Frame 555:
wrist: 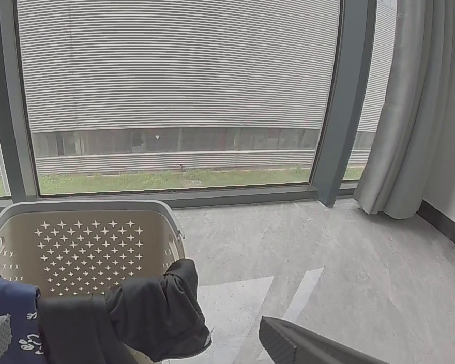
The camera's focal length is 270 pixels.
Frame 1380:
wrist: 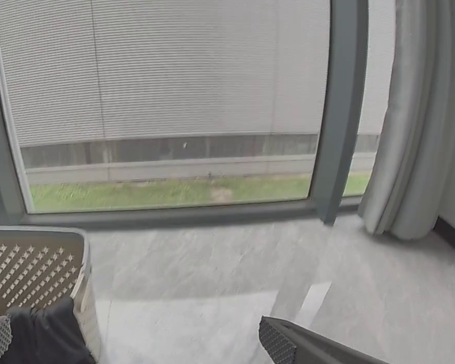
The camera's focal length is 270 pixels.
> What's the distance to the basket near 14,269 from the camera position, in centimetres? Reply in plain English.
The basket near 14,269 is at a depth of 51.9 cm.
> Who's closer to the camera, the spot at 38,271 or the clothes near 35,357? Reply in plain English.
Between the spot at 38,271 and the clothes near 35,357, the lens is nearest to the clothes near 35,357.
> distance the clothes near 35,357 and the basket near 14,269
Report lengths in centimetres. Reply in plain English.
The direct distance between the clothes near 35,357 and the basket near 14,269 works out to 34.7 cm.
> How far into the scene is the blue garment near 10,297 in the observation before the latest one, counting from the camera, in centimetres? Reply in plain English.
From where the picture was taken, the blue garment near 10,297 in the observation before the latest one is about 27.2 cm away.
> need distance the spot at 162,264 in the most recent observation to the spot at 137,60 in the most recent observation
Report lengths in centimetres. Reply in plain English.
The distance of the spot at 162,264 in the most recent observation from the spot at 137,60 in the most recent observation is about 78.7 cm.
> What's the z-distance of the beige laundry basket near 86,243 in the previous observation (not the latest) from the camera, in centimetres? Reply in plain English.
Relative to the camera, the beige laundry basket near 86,243 in the previous observation (not the latest) sits at a depth of 56.0 cm.
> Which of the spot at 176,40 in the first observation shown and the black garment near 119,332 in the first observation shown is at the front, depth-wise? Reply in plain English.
In the comparison between the spot at 176,40 in the first observation shown and the black garment near 119,332 in the first observation shown, the closer to the camera is the black garment near 119,332 in the first observation shown.
